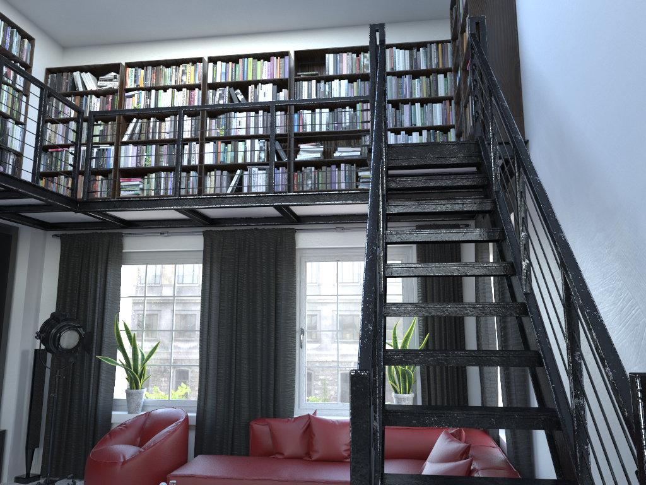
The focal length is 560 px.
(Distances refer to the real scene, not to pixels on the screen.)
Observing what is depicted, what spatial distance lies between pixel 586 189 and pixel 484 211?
635 mm

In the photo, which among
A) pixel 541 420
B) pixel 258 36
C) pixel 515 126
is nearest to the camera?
pixel 541 420

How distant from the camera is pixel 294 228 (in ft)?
17.9

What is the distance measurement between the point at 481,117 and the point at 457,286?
211 cm

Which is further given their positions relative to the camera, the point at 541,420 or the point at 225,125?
the point at 225,125

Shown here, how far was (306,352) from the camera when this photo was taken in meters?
5.44

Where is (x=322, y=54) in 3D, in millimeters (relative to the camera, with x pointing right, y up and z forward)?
(-3, 1673, 5660)

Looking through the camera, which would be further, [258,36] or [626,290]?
[258,36]

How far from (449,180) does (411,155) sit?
1.08 ft

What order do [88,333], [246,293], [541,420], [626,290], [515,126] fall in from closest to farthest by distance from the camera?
[541,420], [626,290], [515,126], [88,333], [246,293]

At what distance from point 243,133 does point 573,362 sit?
4.43 meters

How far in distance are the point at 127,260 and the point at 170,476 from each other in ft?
7.90

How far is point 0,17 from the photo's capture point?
4.97m

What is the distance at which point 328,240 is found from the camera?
5.48 meters

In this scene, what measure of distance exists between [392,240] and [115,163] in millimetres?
3963

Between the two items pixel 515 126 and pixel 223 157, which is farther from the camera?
pixel 223 157

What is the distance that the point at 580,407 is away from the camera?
59.9 inches

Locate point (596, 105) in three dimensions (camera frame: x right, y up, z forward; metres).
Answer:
(1.05, 0.44, 2.14)

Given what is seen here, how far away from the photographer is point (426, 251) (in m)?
5.20

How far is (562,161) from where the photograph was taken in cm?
261

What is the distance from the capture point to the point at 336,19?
5.74m

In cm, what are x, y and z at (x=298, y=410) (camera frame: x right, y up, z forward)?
(-23, -182, 535)

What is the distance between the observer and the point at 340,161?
17.6 feet
